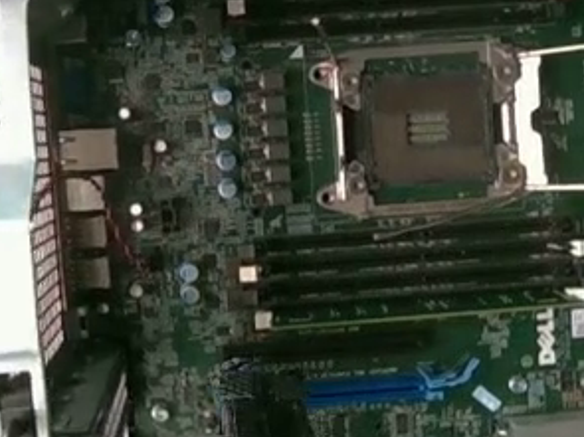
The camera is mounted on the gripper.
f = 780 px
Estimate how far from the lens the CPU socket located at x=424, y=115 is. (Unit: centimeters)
35.2 cm.
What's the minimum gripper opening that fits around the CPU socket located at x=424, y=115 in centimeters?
8.1 cm.
